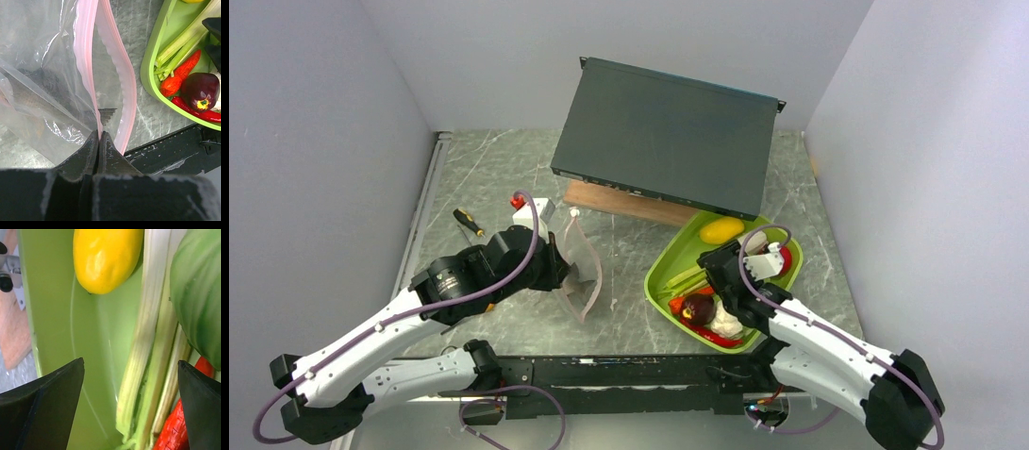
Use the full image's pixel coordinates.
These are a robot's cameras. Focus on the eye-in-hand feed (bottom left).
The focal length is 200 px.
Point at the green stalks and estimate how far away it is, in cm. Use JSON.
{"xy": [145, 344], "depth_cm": 17.4}
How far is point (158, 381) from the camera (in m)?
0.18
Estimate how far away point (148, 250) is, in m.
0.15
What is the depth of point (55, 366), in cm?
20.2
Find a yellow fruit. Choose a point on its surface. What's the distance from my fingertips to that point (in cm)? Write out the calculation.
Where the fingertips would meet: at (129, 363), depth ≈ 14.9 cm
Yellow fruit: at (107, 256), depth ≈ 17.0 cm
Forward = object depth − fingertip depth = 17.0 − 14.9 = 2.1 cm
Right of the fingertips ≈ -2.0 cm
Down from the fingertips ≈ -8.8 cm
Straight-line distance = √(forward² + right² + down²) = √(2.1² + (-2.0)² + (-8.8)²) = 9.3 cm
